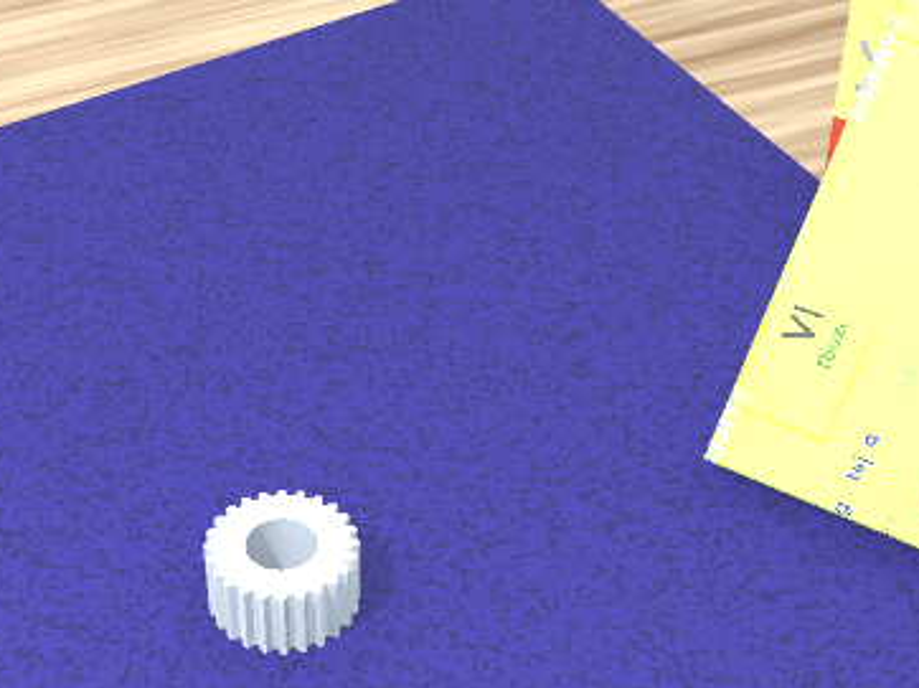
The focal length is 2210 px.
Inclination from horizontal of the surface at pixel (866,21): 90 deg
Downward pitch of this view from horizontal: 40 deg
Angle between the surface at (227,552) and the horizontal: 2 deg
